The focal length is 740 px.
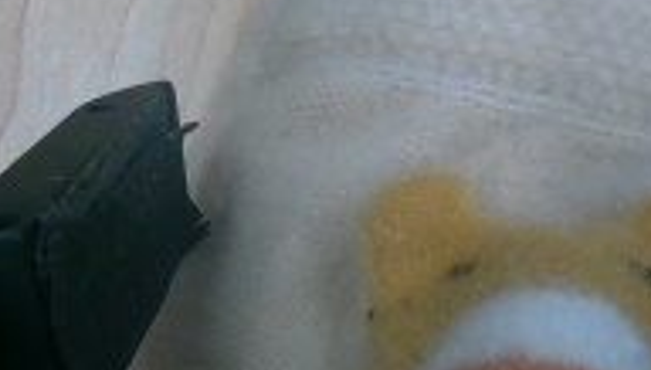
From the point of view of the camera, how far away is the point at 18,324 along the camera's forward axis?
0.07 metres

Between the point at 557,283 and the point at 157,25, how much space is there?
0.337 feet

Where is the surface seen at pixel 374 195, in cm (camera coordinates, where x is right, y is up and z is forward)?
(0.6, -0.1, 8.8)

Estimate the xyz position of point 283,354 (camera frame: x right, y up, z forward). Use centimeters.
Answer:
(-0.4, -1.9, 8.7)

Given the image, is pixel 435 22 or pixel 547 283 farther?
pixel 435 22

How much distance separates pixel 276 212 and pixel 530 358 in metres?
0.04

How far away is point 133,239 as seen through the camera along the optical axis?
0.08 meters

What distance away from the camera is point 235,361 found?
0.08 meters

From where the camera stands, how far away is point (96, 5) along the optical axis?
14.5 cm

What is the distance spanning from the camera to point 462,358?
0.06 m

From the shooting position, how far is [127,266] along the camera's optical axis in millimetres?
82

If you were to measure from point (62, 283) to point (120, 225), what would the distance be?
0.01m

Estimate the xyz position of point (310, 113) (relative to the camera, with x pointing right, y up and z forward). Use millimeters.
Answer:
(-2, 10, 98)

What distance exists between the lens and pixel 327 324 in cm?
8.6

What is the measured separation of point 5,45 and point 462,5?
8.9 centimetres

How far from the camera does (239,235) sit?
8.8cm

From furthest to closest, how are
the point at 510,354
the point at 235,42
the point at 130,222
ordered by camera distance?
the point at 235,42 → the point at 130,222 → the point at 510,354

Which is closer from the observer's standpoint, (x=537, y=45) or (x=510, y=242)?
(x=510, y=242)

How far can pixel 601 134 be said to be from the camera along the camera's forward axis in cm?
9.2

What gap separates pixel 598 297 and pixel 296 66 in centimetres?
5.5

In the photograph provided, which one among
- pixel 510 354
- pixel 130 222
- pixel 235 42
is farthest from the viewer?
pixel 235 42

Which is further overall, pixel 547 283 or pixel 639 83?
pixel 639 83
